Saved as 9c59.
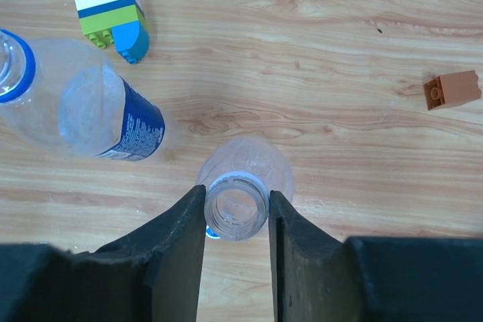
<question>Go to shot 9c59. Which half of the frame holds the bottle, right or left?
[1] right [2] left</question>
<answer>[2]</answer>
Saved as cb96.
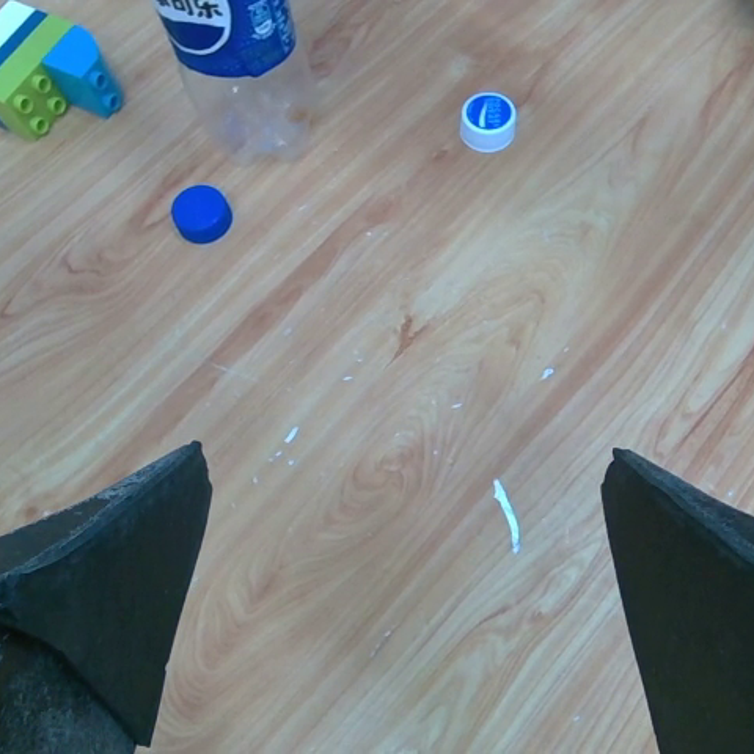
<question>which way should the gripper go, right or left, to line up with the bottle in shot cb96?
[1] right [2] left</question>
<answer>[2]</answer>
